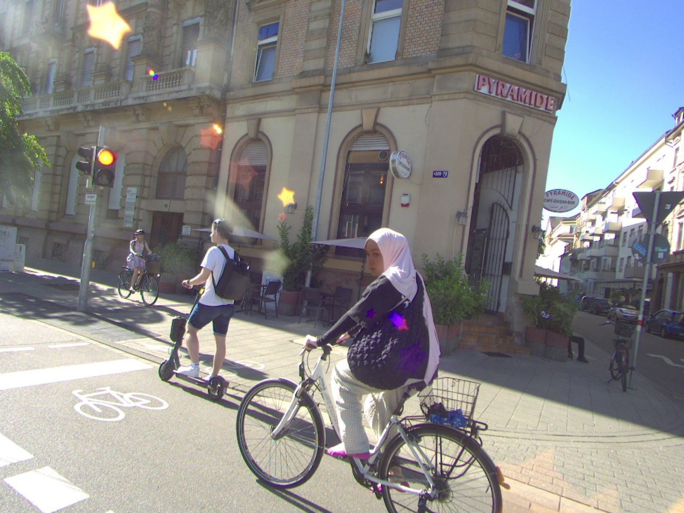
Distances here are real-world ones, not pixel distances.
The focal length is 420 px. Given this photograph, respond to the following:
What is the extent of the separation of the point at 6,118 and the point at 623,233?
181ft

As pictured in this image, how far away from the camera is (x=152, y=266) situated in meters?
9.93

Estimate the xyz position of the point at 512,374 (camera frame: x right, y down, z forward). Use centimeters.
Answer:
(308, 205, 772)

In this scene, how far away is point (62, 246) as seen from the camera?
18588mm

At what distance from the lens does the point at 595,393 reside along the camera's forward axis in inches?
288

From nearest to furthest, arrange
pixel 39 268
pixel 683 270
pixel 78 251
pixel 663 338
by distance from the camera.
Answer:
pixel 39 268, pixel 78 251, pixel 663 338, pixel 683 270

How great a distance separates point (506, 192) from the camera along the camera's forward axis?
439 inches

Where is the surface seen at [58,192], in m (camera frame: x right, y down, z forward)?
(-13.04, -2.82, 18.91)

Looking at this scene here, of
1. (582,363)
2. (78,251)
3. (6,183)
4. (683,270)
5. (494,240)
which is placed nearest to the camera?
(582,363)

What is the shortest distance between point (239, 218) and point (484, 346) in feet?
29.5

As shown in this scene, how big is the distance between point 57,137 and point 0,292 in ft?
41.7

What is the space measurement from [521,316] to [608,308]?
3165 cm

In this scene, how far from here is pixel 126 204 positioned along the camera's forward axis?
1595 cm

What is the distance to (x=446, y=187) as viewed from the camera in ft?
32.7

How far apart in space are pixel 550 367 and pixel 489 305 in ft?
8.36

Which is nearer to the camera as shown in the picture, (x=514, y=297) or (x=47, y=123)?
(x=514, y=297)

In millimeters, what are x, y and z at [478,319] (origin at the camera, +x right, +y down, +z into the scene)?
(3007, 1334, 9427)

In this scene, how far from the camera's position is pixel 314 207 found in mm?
11878

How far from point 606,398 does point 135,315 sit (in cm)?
883

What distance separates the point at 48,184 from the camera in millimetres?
19176

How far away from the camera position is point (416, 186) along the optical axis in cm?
1043

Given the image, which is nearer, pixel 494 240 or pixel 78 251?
pixel 494 240

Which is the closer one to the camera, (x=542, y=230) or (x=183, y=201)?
(x=542, y=230)
